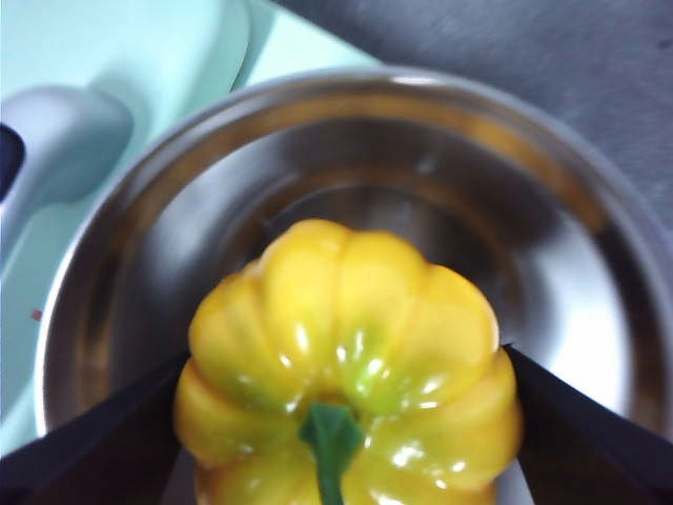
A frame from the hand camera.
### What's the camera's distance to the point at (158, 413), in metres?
0.101 m, roughly.

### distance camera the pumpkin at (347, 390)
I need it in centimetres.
Around 9.1 cm.

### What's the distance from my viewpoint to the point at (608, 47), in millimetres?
I'd estimate 230 mm.

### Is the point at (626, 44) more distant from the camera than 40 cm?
No.

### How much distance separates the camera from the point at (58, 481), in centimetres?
I'd say 7.2 cm.

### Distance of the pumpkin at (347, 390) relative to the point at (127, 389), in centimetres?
About 4.6 cm apart.

